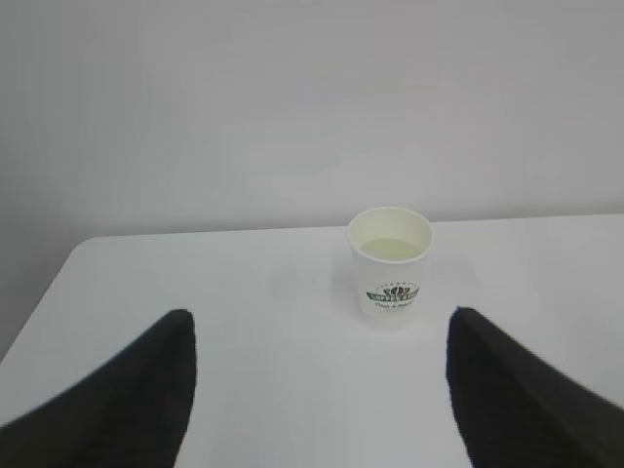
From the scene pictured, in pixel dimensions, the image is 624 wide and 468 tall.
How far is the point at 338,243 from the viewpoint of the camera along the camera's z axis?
62.4 cm

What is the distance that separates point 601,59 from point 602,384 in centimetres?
33.2

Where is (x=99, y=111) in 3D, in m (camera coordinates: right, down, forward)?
(-0.243, -0.122, 0.555)

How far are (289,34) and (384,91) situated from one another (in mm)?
122

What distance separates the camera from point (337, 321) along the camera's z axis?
0.52 m

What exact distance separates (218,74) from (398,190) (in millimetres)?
267

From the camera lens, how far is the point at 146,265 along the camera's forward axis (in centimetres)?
61.5

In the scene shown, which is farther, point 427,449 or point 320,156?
point 320,156

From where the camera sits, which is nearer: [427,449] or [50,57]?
[427,449]

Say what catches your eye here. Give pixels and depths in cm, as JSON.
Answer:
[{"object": "cup", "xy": [390, 264], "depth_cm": 41.3}]

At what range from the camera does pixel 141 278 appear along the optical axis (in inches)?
23.46

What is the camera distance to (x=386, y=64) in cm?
51.9

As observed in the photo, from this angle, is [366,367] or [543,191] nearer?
[366,367]

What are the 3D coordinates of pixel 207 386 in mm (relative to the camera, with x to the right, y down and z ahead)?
(-101, 162, 463)

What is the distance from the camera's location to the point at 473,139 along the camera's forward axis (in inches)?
22.79

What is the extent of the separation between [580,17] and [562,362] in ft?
1.12

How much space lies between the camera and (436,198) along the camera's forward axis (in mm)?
637

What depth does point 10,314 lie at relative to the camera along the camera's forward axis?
702 mm
